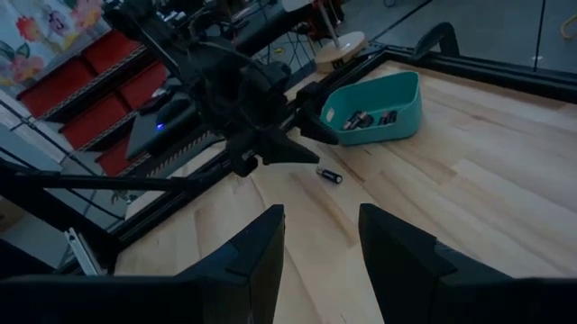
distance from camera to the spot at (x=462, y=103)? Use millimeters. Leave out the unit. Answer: 438
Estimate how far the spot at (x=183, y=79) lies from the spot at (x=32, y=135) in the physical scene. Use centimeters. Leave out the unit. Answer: 247.9
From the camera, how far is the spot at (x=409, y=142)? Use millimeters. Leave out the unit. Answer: 435
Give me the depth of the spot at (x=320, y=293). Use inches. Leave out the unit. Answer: 13.2
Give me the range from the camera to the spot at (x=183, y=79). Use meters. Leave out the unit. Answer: 0.474
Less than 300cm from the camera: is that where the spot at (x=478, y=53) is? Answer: Yep.
